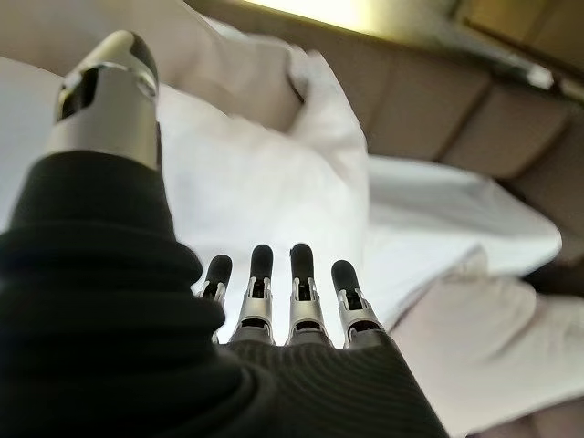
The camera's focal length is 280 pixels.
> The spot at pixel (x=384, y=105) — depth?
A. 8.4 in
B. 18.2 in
B
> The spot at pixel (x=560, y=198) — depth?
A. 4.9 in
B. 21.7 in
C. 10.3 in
B
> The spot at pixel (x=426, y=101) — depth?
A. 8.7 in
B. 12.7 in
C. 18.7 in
C
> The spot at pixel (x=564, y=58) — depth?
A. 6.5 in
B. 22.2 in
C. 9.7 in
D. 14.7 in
D
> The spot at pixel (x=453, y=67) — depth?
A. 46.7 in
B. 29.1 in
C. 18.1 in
C
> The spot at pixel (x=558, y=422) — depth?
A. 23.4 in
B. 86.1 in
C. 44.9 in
A
